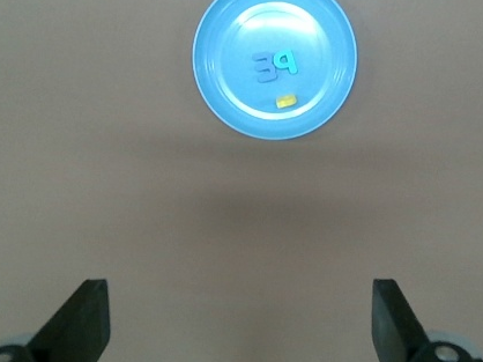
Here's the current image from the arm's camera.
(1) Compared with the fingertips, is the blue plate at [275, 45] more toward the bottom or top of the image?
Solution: top
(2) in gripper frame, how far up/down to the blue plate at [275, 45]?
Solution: 118 millimeters up
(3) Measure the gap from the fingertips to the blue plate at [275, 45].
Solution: 418 millimeters
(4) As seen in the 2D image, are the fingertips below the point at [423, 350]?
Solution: no
